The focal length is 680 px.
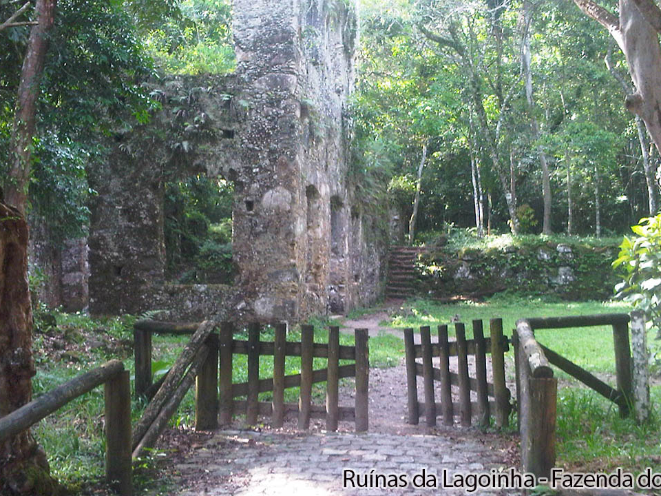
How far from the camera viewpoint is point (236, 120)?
468 inches

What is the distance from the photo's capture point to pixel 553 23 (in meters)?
19.2

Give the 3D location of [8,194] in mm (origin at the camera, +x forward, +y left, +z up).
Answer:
(7746, 3596, 596)

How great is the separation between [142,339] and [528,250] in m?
15.3

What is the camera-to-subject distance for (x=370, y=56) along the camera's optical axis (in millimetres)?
23062

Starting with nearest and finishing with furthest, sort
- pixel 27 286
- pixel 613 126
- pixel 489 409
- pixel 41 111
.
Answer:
1. pixel 27 286
2. pixel 489 409
3. pixel 41 111
4. pixel 613 126

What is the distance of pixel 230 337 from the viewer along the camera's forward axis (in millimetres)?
5291

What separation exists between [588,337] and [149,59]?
7811 mm

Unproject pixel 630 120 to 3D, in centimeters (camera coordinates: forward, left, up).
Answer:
(2215, -989, 421)

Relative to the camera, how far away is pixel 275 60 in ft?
38.5

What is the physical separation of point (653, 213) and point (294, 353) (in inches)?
592

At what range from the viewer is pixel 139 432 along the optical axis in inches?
169

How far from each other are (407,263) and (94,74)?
1277 centimetres

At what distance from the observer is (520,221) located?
25957mm

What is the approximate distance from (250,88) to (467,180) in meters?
15.7

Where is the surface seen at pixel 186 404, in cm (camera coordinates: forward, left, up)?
(583, 122, -132)

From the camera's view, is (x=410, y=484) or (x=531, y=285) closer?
(x=410, y=484)

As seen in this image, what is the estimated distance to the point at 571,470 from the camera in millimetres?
3889

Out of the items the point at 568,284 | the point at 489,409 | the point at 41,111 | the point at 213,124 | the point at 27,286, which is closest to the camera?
the point at 27,286

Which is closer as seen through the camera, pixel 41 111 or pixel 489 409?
pixel 489 409

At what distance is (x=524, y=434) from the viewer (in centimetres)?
369

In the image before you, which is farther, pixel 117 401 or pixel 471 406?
pixel 471 406

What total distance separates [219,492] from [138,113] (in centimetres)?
653
